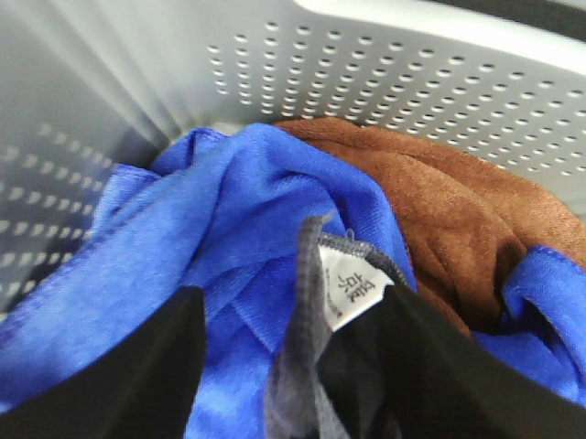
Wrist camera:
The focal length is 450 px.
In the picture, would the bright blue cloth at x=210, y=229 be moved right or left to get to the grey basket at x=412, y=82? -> right
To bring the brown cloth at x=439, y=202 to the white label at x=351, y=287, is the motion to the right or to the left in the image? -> left
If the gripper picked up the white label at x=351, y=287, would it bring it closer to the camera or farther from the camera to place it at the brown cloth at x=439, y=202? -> farther
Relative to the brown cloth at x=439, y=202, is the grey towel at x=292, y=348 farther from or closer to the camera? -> closer
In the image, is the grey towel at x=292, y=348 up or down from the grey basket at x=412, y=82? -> down
